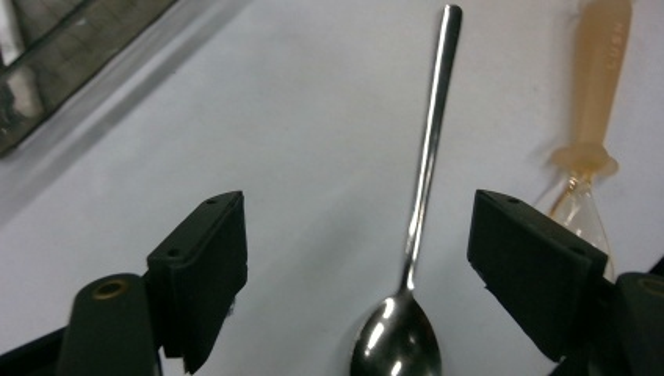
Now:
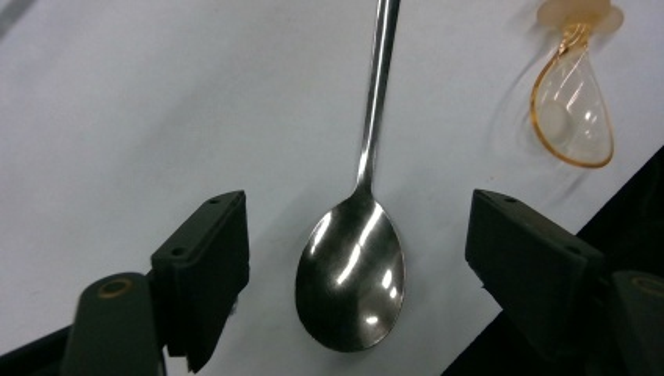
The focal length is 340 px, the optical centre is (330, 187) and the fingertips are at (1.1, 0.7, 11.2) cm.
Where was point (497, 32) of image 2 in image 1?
[517, 163]
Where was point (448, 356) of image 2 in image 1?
out of view
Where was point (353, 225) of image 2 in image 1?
[400, 334]
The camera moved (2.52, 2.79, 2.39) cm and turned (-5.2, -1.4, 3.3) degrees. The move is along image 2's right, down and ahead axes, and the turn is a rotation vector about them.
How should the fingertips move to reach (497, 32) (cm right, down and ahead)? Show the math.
Match in image 1: (517, 163)
Lens distortion: small
Corrected for the turn = (517, 163) rotated by (5.2, 1.4, -3.3) degrees = (528, 120)
Shift in y = 120 - 32 = 88 px
Pixels from centre = 120 - 187 = -67 px
Depth = (focal length * move down - pixels from centre * move ahead) / shift = (340 * 2.79 - (-67) * 2.39) / 88 = (948.6 - (-160.13)) / 88 = 1108.73 / 88 = 12.6 cm
Right of the camera = (x - centre x) * depth / focal length = (497 - 330) * 12.6 / 340 = 6.2 cm
Down from the camera = (y - centre y) * depth / focal length = (32 - 187) * 12.6 / 340 = -5.7 cm
Offset = (right, down, depth) - fingertips = (6.2, -5.7, 12.6) - (1.1, 0.7, 11.2) = (5.1, -6.4, 1.4) cm
Would closing now pinch that exact spot? no
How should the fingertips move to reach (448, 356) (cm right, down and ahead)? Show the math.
Match in image 1: out of view, so can't triangulate
Depth by eye ~ 11.9 cm
Right of the camera = (x - centre x) * depth / focal length = (448 - 330) * 11.9 / 340 = 4.1 cm
Down from the camera = (y - centre y) * depth / focal length = (356 - 187) * 11.9 / 340 = 5.9 cm
Offset = (right, down, depth) - fingertips = (4.1, 5.9, 11.9) - (1.1, 0.7, 11.2) = (3.0, 5.2, 0.7) cm
Would closing now pinch that exact spot? no
